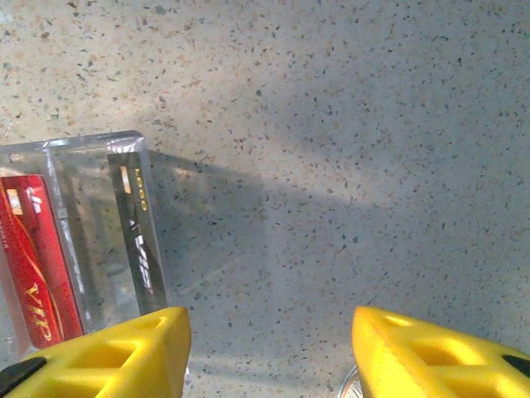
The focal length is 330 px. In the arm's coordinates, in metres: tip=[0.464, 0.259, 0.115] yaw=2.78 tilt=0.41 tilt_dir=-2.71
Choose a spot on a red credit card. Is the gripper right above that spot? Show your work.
Red credit card: at (28, 232)
Going straight down, the gripper lands at: (219, 234)
Error right in the image: about -0.082 m
Error up in the image: about 0.017 m
Image right, in the arm's axes = (cos(yaw), sin(yaw)) = (cos(2.78), sin(2.78)) = (-0.935, 0.354)
Image up, in the arm's axes = (-sin(yaw), cos(yaw)) = (-0.354, -0.935)
Move = error right * image right + error up * image up = -0.082 * (-0.935, 0.354) + 0.017 * (-0.354, -0.935) = (0.071, -0.045) m
New position = tip + move = (0.464, 0.259) + (0.071, -0.045) = (0.535, 0.214) m
Distance to move = sqrt(0.071^2 + (-0.045)^2) = 0.084 m
Lined up (within 0.02 m)? 0.084 >= 0.02, so no
